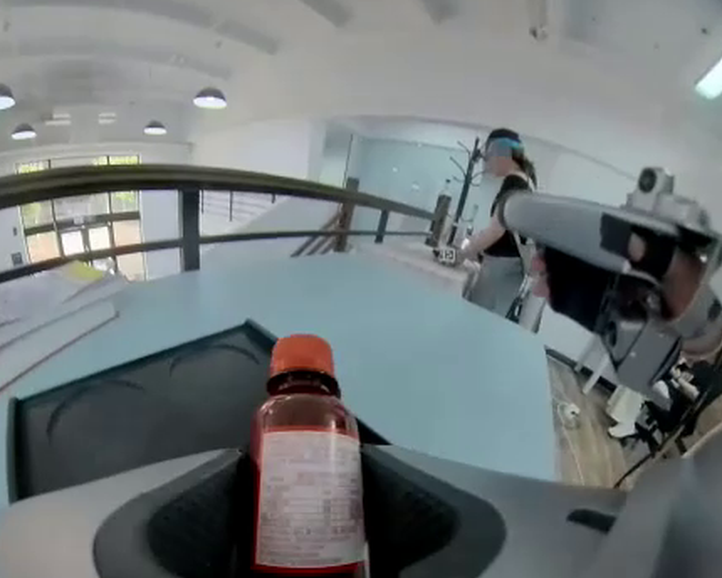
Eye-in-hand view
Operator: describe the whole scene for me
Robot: A gripper holds a small bottle with an orange-red cap above a pale blue tabletop with a dark tray on it. Behind the table there's a dark railing, a person standing at another table, and part of a robot arm on the right. The room is bright and white, with hanging lamps and tall windows or glass doors at the far left.
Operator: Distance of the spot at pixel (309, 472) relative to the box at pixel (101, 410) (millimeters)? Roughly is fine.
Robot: 177
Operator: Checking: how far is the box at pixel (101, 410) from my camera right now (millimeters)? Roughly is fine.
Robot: 108
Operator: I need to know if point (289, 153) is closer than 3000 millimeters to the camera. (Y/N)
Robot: N
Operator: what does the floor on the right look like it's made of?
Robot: It looks like wood, or a wood-look plank flooring.
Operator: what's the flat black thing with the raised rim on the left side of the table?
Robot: It looks like a shallow tray.
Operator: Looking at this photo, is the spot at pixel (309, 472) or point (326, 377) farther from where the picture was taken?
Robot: point (326, 377)
